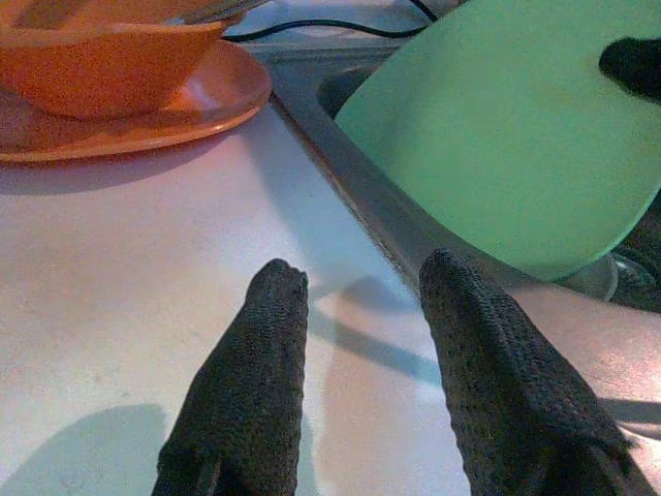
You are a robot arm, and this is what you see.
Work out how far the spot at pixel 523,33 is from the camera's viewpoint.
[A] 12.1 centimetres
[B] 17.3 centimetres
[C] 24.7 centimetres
[C] 24.7 centimetres
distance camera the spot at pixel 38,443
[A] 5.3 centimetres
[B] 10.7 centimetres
[B] 10.7 centimetres
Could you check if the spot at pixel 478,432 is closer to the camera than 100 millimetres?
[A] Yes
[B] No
[A] Yes
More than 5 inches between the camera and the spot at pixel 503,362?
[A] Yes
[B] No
[B] No
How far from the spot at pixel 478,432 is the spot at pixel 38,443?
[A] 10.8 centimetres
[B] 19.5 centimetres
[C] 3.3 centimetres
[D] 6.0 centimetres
[A] 10.8 centimetres
